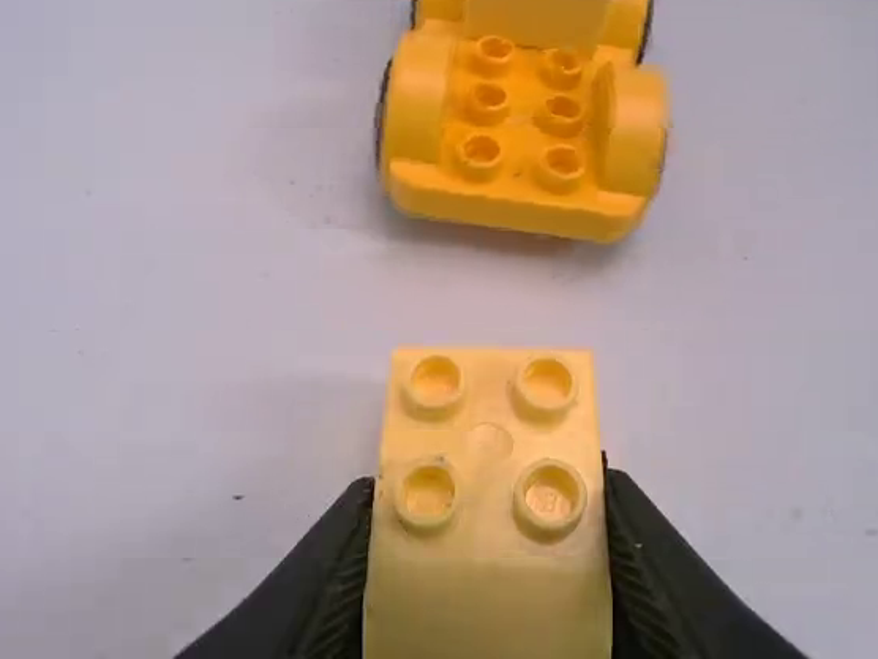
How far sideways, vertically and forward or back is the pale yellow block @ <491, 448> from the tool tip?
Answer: Roughly 0.0 inches right, 0.5 inches up and 0.0 inches forward.
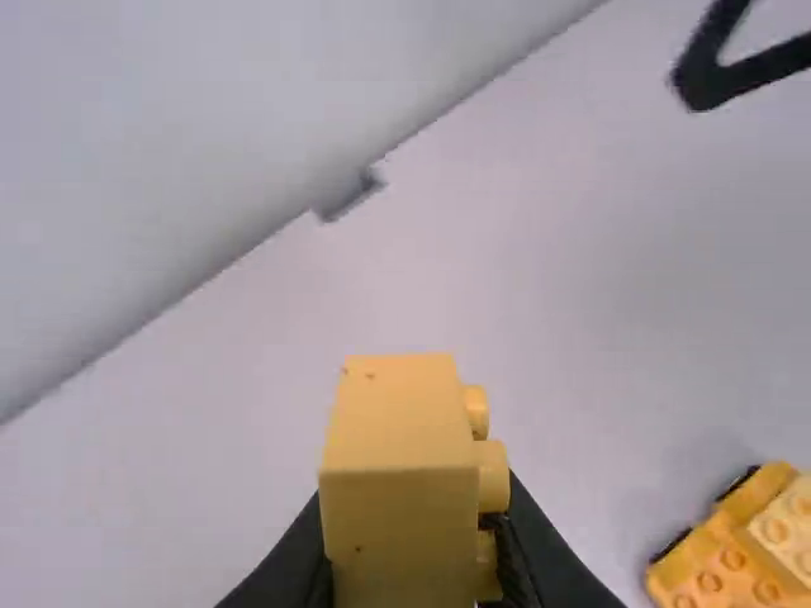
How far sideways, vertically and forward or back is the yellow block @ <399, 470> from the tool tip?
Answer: Roughly 0.1 inches left, 1.2 inches up and 1.1 inches back.
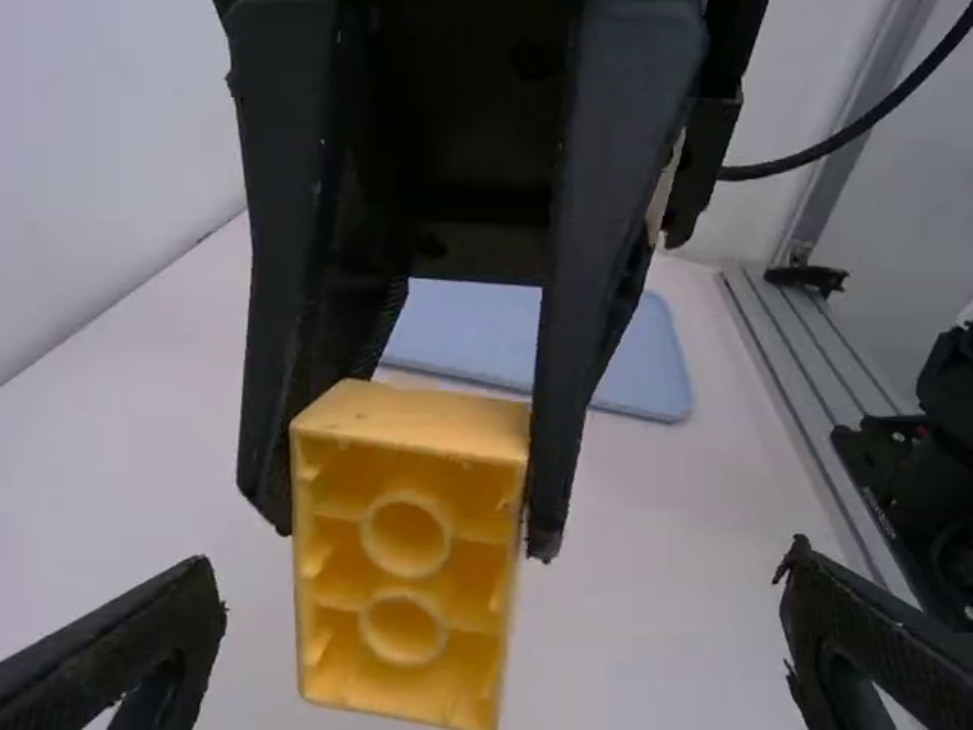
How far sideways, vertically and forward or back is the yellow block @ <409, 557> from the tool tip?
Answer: Roughly 0.5 inches left, 0.4 inches up and 0.2 inches back.
